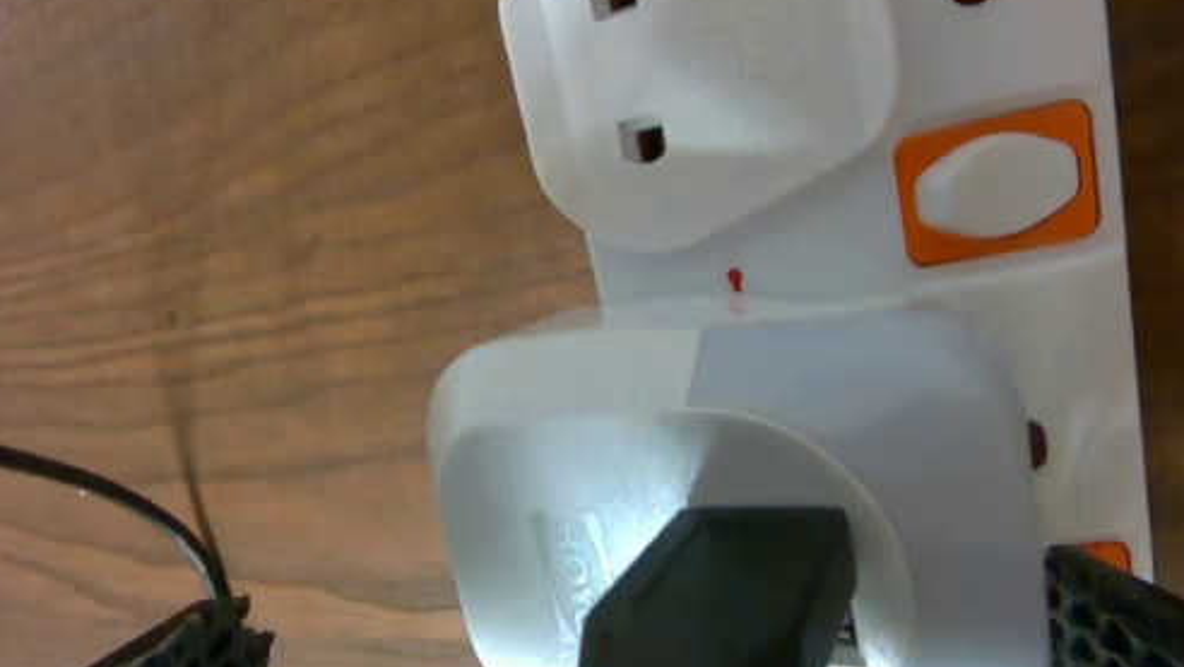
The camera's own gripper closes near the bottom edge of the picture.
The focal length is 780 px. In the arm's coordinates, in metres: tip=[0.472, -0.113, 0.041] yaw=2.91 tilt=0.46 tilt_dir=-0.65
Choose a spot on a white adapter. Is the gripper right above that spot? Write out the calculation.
White adapter: at (638, 468)
Where the gripper would land: (604, 641)
Error right in the picture ≈ 0.007 m
Error up in the picture ≈ 0.026 m
Picture right, in the arm's axes = (cos(yaw), sin(yaw)) = (cos(2.91), sin(2.91)) = (-0.973, 0.230)
Picture up, in the arm's axes = (-sin(yaw), cos(yaw)) = (-0.230, -0.973)
Move = error right · picture right + error up · picture up = 0.007 · (-0.973, 0.230) + 0.026 · (-0.230, -0.973) = (-0.013, -0.024) m
Target = tip + move = (0.472, -0.113) + (-0.013, -0.024) = (0.459, -0.137) m
Distance to move = √((-0.013)² + (-0.024)²) = 0.027 m
Lined up (within 0.02 m)? 0.027 ≥ 0.02, so no
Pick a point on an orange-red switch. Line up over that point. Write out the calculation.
Orange-red switch: at (999, 181)
Where the gripper would land: (604, 641)
Error right in the picture ≈ 0.038 m
Error up in the picture ≈ 0.054 m
Picture right, in the arm's axes = (cos(yaw), sin(yaw)) = (cos(2.91), sin(2.91)) = (-0.973, 0.230)
Picture up, in the arm's axes = (-sin(yaw), cos(yaw)) = (-0.230, -0.973)
Move = error right · picture right + error up · picture up = 0.038 · (-0.973, 0.230) + 0.054 · (-0.230, -0.973) = (-0.049, -0.044) m
Target = tip + move = (0.472, -0.113) + (-0.049, -0.044) = (0.423, -0.157) m
Distance to move = √((-0.049)² + (-0.044)²) = 0.066 m
Lined up before moving (within 0.02 m)? 0.066 ≥ 0.02, so no
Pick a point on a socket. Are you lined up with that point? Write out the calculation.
Socket: at (809, 71)
Where the gripper would land: (604, 641)
Error right in the picture ≈ 0.016 m
Error up in the picture ≈ 0.066 m
Picture right, in the arm's axes = (cos(yaw), sin(yaw)) = (cos(2.91), sin(2.91)) = (-0.973, 0.230)
Picture up, in the arm's axes = (-sin(yaw), cos(yaw)) = (-0.230, -0.973)
Move = error right · picture right + error up · picture up = 0.016 · (-0.973, 0.230) + 0.066 · (-0.230, -0.973) = (-0.031, -0.061) m
Target = tip + move = (0.472, -0.113) + (-0.031, -0.061) = (0.441, -0.174) m
Distance to move = √((-0.031)² + (-0.061)²) = 0.068 m
Lined up (within 0.02 m)? 0.068 ≥ 0.02, so no
